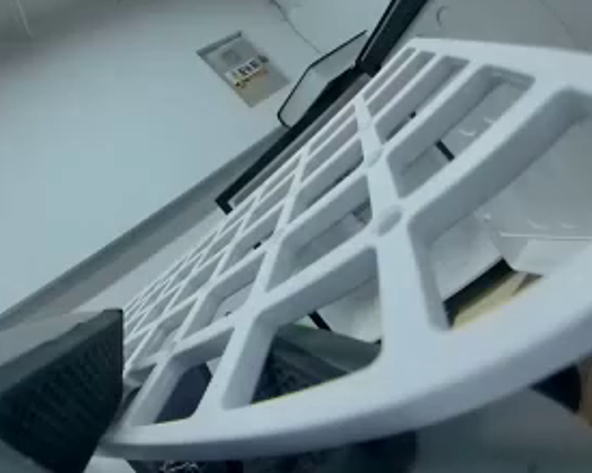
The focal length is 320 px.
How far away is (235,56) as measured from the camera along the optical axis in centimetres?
189.9

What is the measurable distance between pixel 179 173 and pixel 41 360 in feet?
5.303

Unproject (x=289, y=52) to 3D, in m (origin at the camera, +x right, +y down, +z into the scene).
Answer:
(0.019, -1.287, 2.116)

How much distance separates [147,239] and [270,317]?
157.6cm

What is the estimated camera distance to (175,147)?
5.144ft

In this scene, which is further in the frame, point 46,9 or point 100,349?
point 46,9

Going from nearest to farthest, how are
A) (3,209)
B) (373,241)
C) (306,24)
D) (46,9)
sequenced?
(373,241)
(3,209)
(46,9)
(306,24)

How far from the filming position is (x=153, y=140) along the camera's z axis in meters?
1.516

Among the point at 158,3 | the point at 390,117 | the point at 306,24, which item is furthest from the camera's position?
the point at 306,24

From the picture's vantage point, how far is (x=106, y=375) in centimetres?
9.1

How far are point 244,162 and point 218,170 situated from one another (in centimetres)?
21.9

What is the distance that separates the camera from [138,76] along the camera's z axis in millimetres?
1544

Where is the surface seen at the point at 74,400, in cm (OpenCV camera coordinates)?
(-5.3, 4.7, 7.2)

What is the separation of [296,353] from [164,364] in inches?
1.85

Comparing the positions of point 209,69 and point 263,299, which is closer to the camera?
point 263,299

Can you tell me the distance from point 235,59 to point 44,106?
125.7 cm

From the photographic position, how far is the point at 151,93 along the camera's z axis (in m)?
1.560

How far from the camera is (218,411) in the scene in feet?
0.219

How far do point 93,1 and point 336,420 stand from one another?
2.536m

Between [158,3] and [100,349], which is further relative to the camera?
[158,3]

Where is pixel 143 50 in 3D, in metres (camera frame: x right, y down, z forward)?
(-0.882, -1.124, 1.596)

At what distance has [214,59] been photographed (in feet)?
5.964

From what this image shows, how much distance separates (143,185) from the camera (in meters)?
1.447
